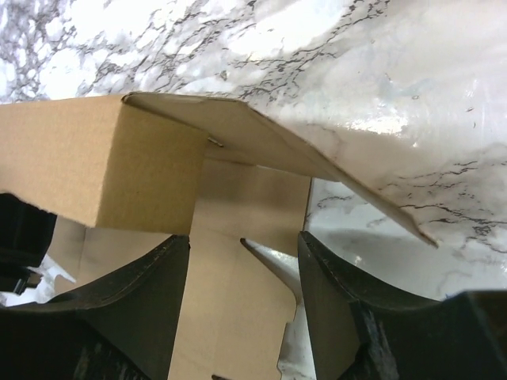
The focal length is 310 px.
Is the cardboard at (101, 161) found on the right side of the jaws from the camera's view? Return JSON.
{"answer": false}
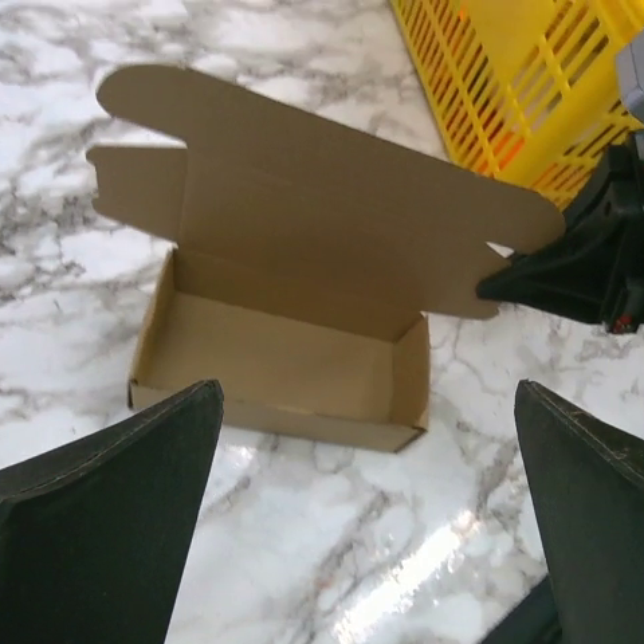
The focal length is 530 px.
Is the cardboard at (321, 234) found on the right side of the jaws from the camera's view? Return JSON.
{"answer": false}
